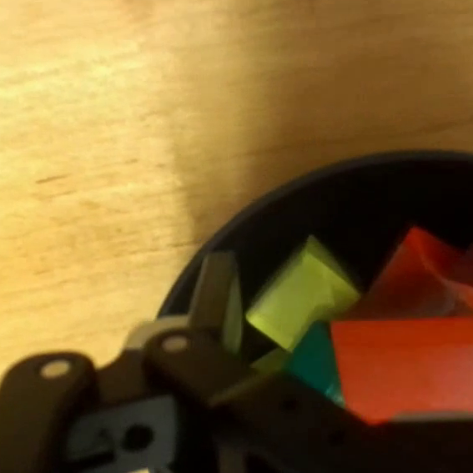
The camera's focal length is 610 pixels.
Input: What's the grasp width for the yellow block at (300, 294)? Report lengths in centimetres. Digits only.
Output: 2.3
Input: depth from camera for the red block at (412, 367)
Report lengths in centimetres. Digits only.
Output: 18.6
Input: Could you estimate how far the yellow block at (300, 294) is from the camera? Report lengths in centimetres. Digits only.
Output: 21.5
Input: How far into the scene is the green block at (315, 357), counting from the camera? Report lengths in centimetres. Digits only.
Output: 20.5
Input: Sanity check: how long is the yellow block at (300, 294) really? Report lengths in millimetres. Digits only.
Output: 36
